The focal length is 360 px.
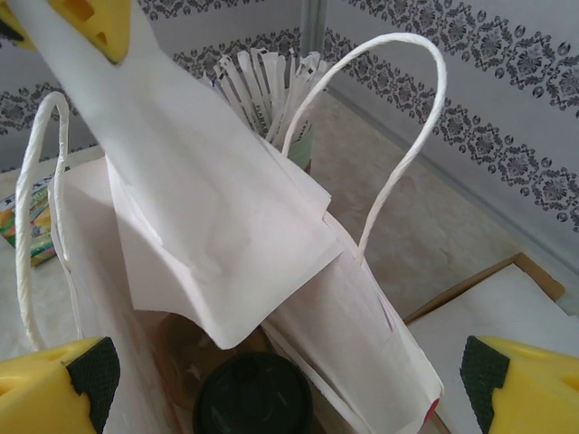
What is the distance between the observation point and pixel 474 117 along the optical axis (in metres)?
0.559

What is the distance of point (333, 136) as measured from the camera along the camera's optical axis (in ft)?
2.255

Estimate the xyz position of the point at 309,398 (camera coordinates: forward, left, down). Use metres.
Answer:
(0.265, -0.015, 0.133)

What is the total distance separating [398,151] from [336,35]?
304 mm

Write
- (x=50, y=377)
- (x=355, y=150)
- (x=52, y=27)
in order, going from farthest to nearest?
(x=355, y=150), (x=52, y=27), (x=50, y=377)

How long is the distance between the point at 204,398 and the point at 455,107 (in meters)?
0.562

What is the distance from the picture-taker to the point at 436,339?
37.2cm

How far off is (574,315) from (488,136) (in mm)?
278

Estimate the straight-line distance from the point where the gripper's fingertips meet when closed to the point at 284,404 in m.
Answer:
0.192

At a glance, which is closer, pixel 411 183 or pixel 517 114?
pixel 517 114

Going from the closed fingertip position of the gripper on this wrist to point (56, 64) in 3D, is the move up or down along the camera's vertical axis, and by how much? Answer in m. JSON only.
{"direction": "up", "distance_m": 0.104}

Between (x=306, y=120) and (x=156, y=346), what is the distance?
29.6cm

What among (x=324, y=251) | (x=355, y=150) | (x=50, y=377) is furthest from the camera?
(x=355, y=150)

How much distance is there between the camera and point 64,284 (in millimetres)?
459

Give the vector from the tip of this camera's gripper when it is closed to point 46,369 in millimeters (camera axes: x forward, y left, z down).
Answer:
(-20, 51, -5)

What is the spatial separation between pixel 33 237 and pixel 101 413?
1.626 ft

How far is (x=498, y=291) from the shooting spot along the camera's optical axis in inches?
16.56

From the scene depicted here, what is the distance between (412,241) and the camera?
20.45 inches

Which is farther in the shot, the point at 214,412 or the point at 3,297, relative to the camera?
the point at 3,297

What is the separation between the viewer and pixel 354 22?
0.698 meters

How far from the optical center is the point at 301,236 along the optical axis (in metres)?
0.210

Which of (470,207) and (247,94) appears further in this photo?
(470,207)

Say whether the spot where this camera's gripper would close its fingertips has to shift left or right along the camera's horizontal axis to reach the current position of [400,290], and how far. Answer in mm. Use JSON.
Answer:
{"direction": "right", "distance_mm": 144}

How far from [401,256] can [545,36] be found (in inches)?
12.90

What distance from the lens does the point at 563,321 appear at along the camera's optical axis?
0.405 meters

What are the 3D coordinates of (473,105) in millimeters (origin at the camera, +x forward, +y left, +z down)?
(553, -288, -181)

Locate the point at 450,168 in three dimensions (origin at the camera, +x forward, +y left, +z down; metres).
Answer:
(0.634, -0.288, -0.093)
